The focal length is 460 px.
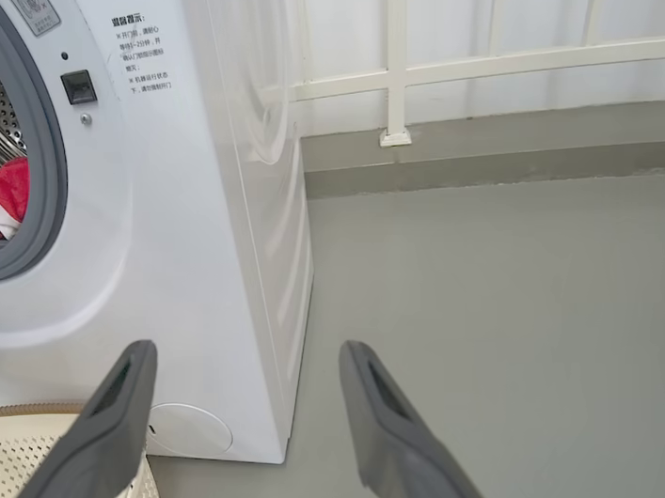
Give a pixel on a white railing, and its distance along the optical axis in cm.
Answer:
(524, 55), 128.4 cm

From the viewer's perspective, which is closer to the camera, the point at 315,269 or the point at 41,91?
the point at 41,91

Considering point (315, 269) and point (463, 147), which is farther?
point (463, 147)

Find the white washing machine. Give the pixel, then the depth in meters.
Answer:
(196, 225), 0.377 meters

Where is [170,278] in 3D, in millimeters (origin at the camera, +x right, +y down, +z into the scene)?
(-147, 26, 406)

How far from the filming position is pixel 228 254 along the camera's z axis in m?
0.392

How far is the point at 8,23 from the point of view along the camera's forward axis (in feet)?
1.052

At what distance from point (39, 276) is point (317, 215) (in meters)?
0.828

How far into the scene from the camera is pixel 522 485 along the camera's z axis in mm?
555

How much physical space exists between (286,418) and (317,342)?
230 millimetres

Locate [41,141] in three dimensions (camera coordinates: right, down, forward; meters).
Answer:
(-0.239, -0.092, 0.359)

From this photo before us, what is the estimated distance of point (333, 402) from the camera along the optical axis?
0.672 metres

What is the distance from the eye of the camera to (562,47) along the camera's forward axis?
1.304 metres

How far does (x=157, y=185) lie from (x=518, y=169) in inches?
41.47

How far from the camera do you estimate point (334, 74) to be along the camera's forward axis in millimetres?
1345

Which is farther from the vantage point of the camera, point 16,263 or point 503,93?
point 503,93

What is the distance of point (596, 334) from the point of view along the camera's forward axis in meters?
0.776

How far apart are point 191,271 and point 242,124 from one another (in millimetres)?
141

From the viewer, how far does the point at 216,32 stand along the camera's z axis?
364mm
